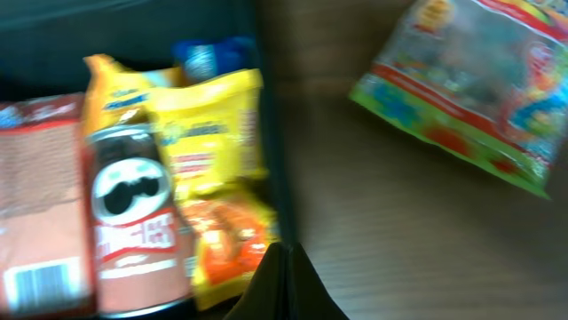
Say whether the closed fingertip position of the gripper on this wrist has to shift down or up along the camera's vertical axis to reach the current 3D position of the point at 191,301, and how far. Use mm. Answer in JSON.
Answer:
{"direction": "down", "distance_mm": 43}

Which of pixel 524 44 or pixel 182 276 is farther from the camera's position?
pixel 524 44

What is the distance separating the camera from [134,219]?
15.4cm

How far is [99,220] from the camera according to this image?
15.7cm

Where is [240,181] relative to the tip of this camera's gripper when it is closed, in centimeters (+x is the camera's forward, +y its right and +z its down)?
(5.9, -2.1, -2.3)

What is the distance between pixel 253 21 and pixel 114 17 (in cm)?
10.7

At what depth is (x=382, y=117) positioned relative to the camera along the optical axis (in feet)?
0.66

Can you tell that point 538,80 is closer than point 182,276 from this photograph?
No

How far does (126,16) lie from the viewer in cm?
16.9

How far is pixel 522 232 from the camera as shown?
20.2 centimetres

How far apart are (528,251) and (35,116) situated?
1.150 feet

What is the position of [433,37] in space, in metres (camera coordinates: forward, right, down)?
(0.197, 0.105, -0.083)

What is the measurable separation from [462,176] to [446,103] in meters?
0.06

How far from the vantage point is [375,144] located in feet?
0.72

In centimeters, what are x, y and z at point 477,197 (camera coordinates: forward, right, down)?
(20.7, 14.3, 2.8)

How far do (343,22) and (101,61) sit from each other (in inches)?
7.25

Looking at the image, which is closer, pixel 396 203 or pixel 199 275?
pixel 199 275

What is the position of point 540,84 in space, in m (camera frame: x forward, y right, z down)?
(0.187, 0.170, -0.049)

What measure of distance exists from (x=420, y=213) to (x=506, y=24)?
0.459 ft

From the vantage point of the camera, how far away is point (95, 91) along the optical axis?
0.20 m

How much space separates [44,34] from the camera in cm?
17.4

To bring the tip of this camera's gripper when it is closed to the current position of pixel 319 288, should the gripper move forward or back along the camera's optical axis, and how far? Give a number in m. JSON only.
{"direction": "back", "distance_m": 0.029}

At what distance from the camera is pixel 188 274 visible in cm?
15.7

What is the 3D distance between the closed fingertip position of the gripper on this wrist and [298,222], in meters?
0.12

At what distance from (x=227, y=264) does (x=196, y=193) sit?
42mm
